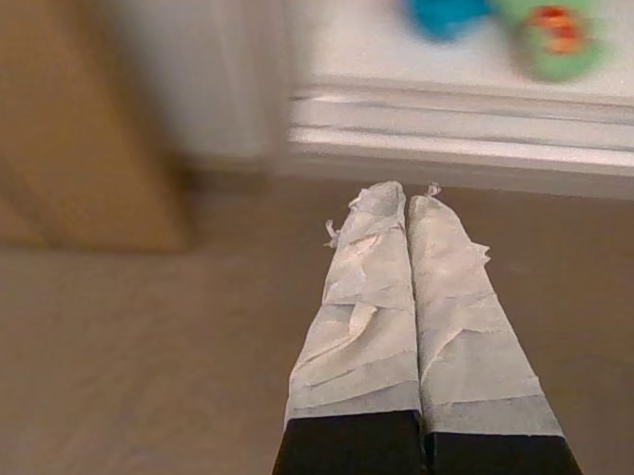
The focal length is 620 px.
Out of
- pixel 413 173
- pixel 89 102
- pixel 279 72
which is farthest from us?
pixel 413 173

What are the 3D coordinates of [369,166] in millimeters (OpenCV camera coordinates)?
(71, -94, 825)

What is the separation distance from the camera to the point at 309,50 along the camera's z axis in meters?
0.828

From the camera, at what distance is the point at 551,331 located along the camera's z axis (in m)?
0.754

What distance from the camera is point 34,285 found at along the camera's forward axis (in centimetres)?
80.5

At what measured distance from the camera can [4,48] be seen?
1.510ft

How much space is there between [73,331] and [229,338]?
195mm

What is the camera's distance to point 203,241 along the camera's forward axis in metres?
0.823

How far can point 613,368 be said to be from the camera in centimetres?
73.1

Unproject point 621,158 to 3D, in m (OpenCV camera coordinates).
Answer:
(0.390, -0.101, 0.773)

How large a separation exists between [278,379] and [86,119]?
371 mm

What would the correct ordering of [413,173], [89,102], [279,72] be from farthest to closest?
[413,173] > [279,72] > [89,102]

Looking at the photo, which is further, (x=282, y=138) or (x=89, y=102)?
(x=282, y=138)

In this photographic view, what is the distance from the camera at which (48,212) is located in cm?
70.7

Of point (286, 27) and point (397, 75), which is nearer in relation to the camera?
point (286, 27)

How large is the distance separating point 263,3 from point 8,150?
27.7 cm

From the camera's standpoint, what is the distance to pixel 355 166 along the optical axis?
32.69 inches

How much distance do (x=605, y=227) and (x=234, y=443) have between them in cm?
55.0

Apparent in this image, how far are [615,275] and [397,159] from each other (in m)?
0.319

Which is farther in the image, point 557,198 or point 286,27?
point 557,198

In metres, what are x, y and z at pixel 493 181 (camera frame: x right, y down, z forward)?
(0.238, -0.074, 0.822)

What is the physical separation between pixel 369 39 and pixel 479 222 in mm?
297

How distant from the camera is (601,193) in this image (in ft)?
2.679
